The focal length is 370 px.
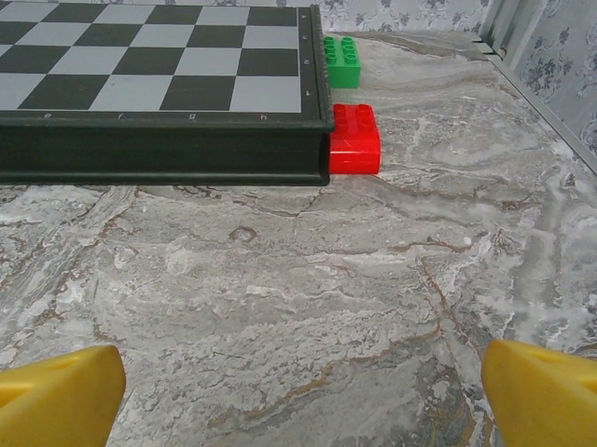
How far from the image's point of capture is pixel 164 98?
0.701 ft

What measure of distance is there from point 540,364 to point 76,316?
179 millimetres

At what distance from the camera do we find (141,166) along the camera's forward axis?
21.6cm

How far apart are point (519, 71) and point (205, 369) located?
0.463m

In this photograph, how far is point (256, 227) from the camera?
204mm

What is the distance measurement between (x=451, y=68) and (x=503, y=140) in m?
0.108

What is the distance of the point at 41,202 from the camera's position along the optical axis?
21.2cm

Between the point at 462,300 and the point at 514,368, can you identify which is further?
the point at 462,300

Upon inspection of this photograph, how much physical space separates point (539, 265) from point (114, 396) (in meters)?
0.202

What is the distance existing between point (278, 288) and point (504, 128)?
0.706ft

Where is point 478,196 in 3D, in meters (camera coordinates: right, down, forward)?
(0.111, -0.017, 0.224)

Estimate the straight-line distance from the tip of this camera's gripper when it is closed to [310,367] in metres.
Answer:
0.067

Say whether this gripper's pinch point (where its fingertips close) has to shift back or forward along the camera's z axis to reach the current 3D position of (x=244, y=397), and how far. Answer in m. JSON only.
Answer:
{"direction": "forward", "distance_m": 0.053}

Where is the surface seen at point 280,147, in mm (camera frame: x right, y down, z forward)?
(-11, -44, 209)

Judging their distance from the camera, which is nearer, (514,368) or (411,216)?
(514,368)

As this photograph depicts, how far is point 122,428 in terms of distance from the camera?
138mm

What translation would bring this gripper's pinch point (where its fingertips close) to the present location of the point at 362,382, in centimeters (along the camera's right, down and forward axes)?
(2.5, 3.1, 5.8)

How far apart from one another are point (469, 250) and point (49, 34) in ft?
1.059

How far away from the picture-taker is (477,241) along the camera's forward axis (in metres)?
0.201

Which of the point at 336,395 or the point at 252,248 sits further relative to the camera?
the point at 252,248

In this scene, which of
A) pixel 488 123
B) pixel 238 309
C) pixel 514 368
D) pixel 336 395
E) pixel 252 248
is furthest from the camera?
pixel 488 123

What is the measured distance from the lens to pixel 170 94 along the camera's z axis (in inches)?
8.50

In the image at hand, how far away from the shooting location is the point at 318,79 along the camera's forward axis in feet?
0.750

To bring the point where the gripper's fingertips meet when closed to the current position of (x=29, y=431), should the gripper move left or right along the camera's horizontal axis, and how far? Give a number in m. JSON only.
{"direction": "left", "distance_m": 0.049}

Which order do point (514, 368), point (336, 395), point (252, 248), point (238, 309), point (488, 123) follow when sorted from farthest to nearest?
point (488, 123), point (252, 248), point (238, 309), point (336, 395), point (514, 368)

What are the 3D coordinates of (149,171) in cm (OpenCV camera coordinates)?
(-9.0, -3.1, 21.9)

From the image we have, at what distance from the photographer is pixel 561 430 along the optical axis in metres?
0.068
